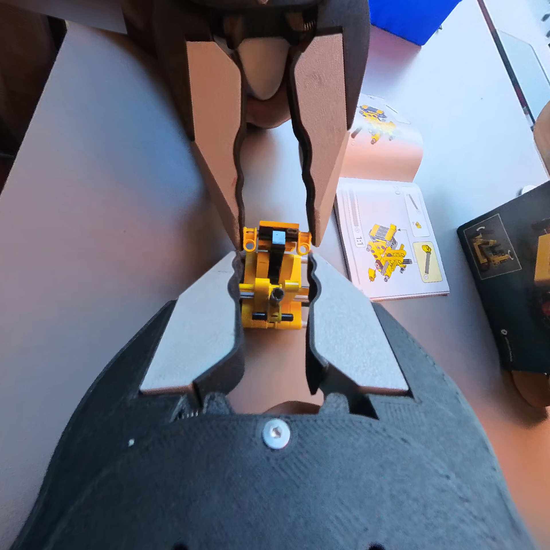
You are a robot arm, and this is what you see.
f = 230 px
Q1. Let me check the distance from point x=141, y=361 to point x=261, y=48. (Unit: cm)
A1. 16.4 cm.

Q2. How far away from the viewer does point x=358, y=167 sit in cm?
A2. 22.0 cm.

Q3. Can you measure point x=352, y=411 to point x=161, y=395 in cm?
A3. 5.4 cm.

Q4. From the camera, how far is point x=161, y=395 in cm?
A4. 6.2 cm.

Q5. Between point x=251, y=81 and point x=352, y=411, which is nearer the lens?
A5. Point x=352, y=411.

